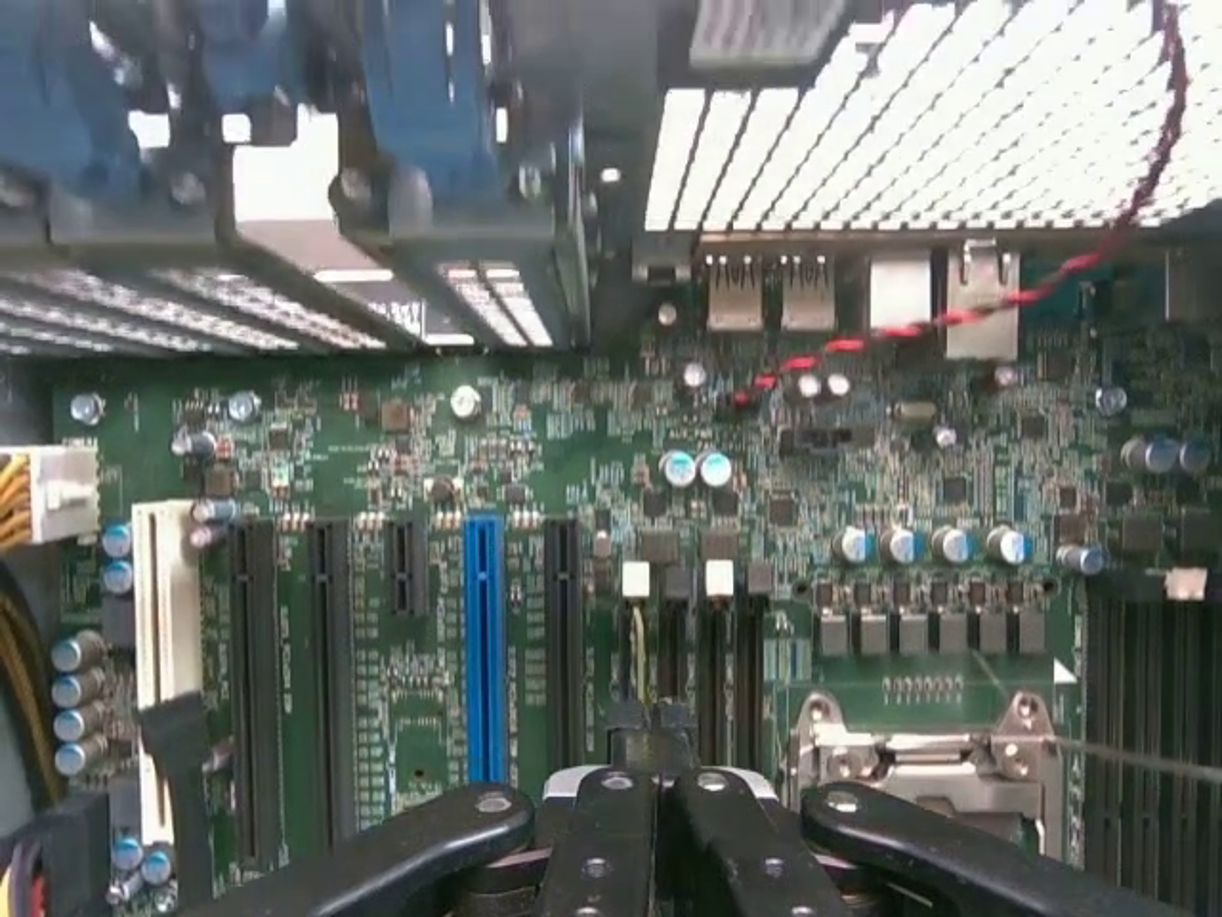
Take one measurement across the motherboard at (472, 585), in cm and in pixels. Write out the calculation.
Real size ≈ 30.0 cm
Opposite edges: (66, 598), (1190, 563)
Size in pixels = √((1190 − 66)² + (598 − 563)²) = 1125 px
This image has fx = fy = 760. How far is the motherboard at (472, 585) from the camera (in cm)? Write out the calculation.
Depth = focal length × real size ÷ size in pixels = 760 × 30.0 ÷ 1125 = 20.3 cm
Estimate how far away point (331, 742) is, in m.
0.197
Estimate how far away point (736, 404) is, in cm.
17.9
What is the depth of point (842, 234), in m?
0.161
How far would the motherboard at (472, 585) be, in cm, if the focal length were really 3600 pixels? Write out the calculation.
Depth = focal length × real size ÷ size in pixels = 3600 × 30.0 ÷ 1125 = 96.0 cm
